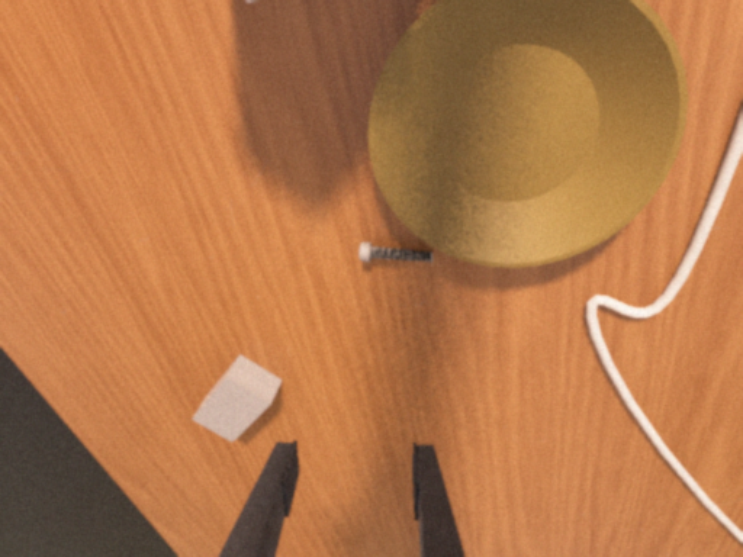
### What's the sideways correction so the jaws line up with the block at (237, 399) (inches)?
left by 4.6

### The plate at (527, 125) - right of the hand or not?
yes

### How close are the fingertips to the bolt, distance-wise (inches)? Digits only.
7.2

